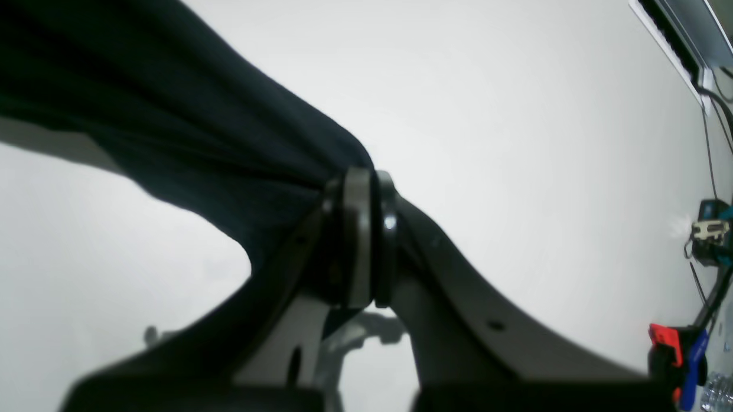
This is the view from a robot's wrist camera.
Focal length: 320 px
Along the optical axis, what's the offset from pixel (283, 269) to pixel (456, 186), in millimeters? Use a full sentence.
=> From the camera, pixel (456, 186) is more distant than pixel (283, 269) by 166 mm.
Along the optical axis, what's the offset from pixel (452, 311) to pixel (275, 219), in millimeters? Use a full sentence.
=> From the camera, pixel (275, 219) is more distant than pixel (452, 311) by 107 mm.
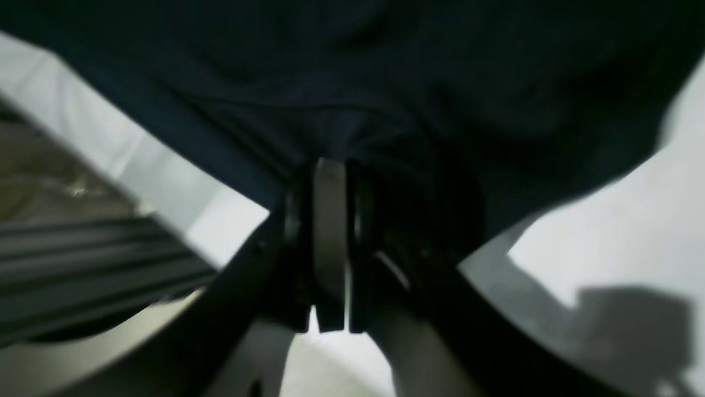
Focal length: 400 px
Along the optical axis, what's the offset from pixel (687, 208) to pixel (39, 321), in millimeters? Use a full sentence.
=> From the camera, pixel (39, 321) is more distant than pixel (687, 208) by 80 mm.
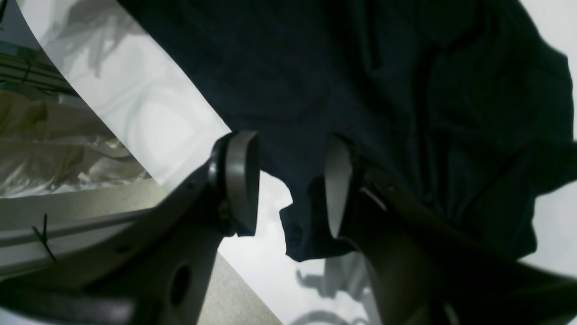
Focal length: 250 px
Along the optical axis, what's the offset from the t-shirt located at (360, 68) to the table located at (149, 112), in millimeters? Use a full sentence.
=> From the camera, the table located at (149, 112) is more distant than the t-shirt located at (360, 68) by 75 mm.
